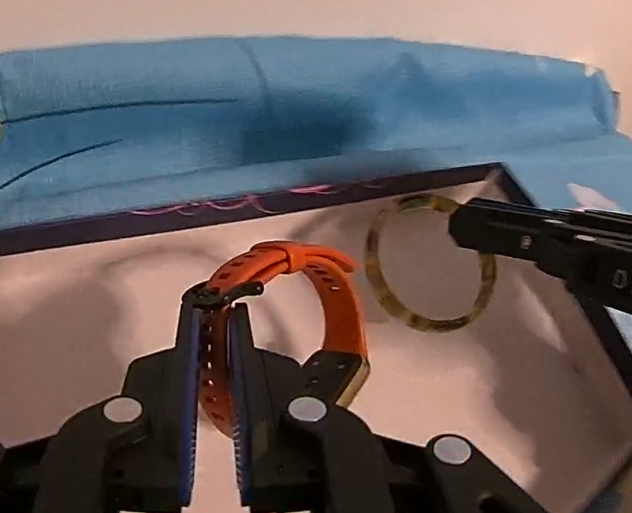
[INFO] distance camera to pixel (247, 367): 9.7 cm
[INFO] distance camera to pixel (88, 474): 6.0 cm
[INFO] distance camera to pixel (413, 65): 31.1 cm
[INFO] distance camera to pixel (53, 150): 21.5 cm
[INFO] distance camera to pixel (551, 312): 25.1 cm
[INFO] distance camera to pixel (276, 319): 19.5 cm
